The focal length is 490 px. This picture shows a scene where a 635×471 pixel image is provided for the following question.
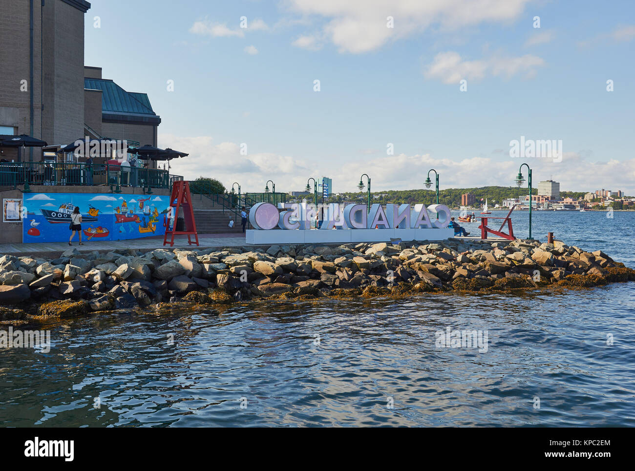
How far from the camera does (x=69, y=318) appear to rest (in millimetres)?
16078

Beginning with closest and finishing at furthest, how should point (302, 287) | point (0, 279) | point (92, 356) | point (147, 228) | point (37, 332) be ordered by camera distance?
point (92, 356) < point (37, 332) < point (0, 279) < point (302, 287) < point (147, 228)

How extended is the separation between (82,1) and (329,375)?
1578 inches

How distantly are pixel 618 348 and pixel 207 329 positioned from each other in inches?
461

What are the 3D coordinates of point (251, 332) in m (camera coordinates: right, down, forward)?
(-1.95, 2.87, 14.53)

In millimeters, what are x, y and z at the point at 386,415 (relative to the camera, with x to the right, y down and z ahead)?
(1217, 3196, 8695)

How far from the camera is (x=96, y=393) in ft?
31.3

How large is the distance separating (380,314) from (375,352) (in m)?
4.87

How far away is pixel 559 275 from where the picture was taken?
2561 cm

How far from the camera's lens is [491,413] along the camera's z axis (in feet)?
29.0

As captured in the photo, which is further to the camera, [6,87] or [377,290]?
[6,87]

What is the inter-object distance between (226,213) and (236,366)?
2572 centimetres

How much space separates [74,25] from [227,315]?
3314cm

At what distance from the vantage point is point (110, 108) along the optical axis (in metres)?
49.7

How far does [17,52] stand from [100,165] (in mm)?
12954

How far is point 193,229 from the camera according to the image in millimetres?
26328

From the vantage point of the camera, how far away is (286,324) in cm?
1555

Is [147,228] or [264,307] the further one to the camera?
[147,228]

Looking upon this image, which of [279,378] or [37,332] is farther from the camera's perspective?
[37,332]

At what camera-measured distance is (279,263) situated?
21875 millimetres

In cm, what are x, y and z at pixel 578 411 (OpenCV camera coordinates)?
(486, 327, 912)

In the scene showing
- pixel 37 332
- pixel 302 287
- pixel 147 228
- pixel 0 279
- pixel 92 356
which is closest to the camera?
pixel 92 356

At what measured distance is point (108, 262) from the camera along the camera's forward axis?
67.3 feet
